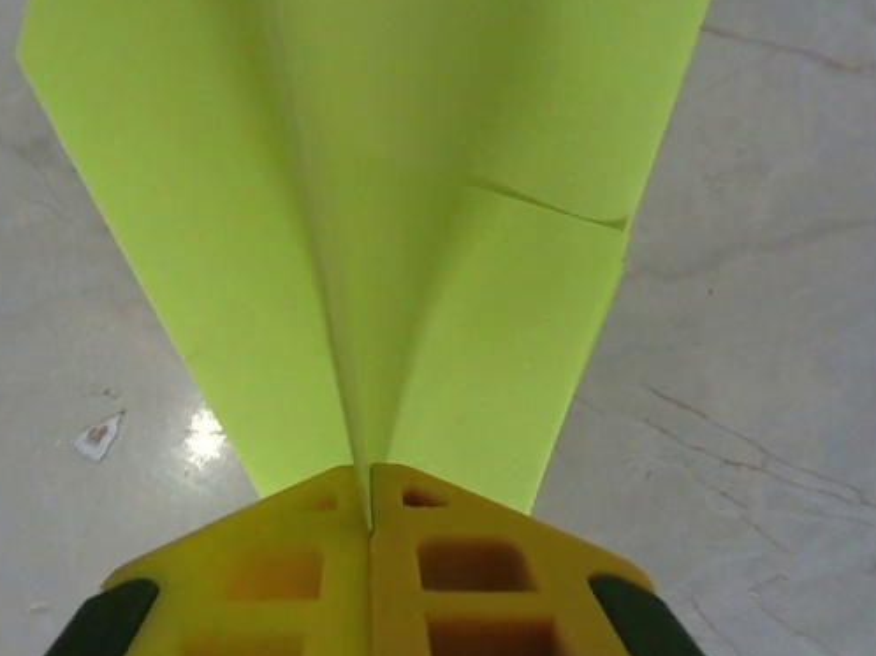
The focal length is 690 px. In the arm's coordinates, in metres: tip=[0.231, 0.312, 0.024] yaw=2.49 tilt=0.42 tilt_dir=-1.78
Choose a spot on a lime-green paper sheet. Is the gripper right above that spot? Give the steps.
Lime-green paper sheet: pixel (354, 67)
Going straight down, the gripper lands at: (385, 471)
Error right in the image ≈ -0.003 m
Error up in the image ≈ 0.059 m
Image right, in the arm's axes = (cos(yaw), sin(yaw)) = (cos(2.49), sin(2.49)) = (-0.795, 0.606)
Image up, in the arm's axes = (-sin(yaw), cos(yaw)) = (-0.606, -0.795)
Move = error right × image right + error up × image up = -0.003 × (-0.795, 0.606) + 0.059 × (-0.606, -0.795) = (-0.033, -0.049) m
New position = tip + move = (0.231, 0.312) + (-0.033, -0.049) = (0.198, 0.263) m
Length of the move = √((-0.033)² + (-0.049)²) = 0.059 m
Lined up (within 0.02 m)? 0.059 ≥ 0.02, so no
